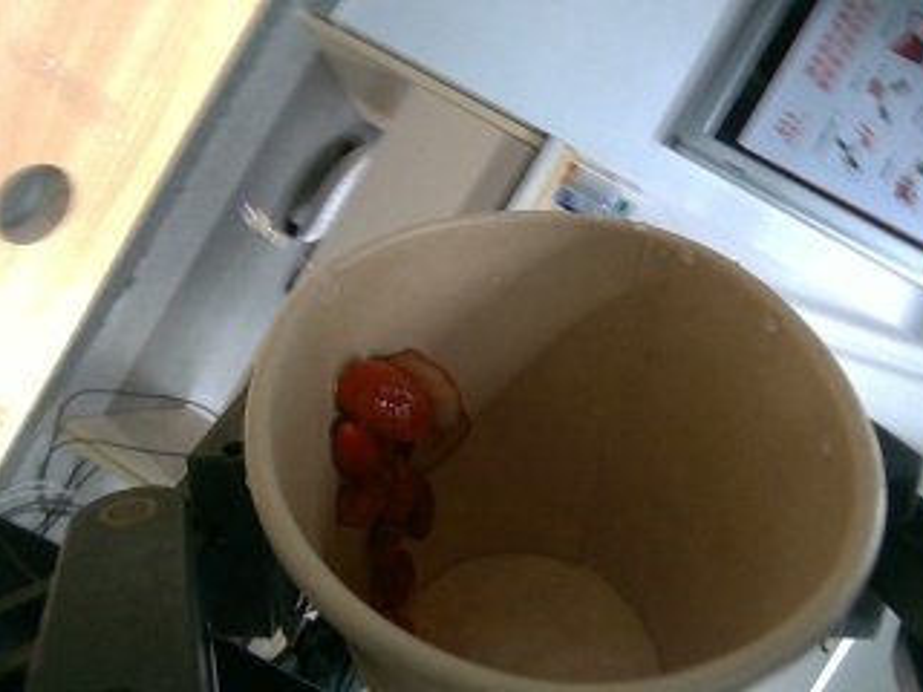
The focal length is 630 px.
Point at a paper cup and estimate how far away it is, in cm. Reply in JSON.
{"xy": [647, 552], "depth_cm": 13.1}
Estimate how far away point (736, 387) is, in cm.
9.3
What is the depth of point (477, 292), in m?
0.11
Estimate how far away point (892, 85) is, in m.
1.37
